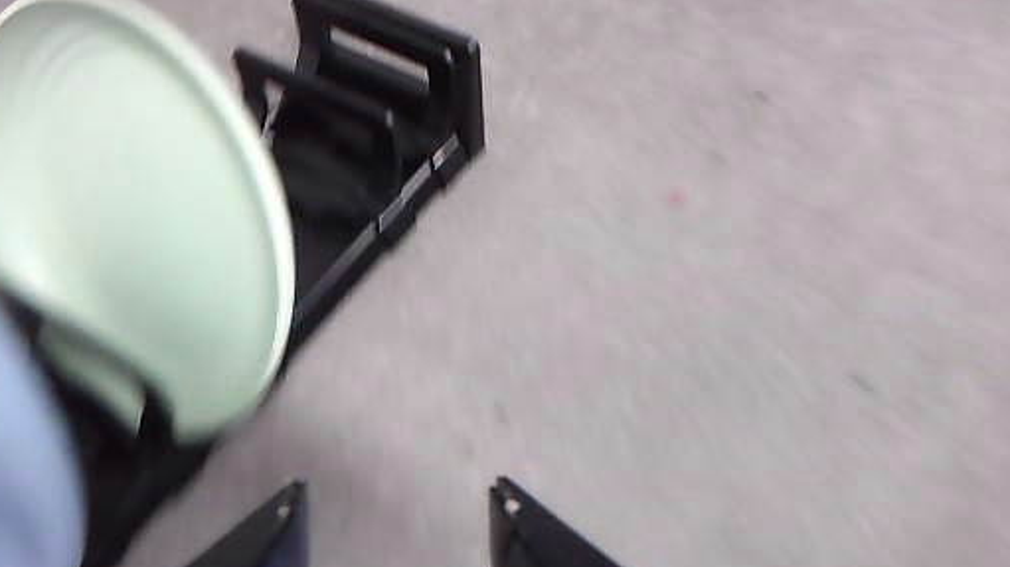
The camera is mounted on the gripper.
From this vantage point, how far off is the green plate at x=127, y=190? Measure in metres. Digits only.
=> 0.403
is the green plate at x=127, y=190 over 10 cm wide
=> Yes
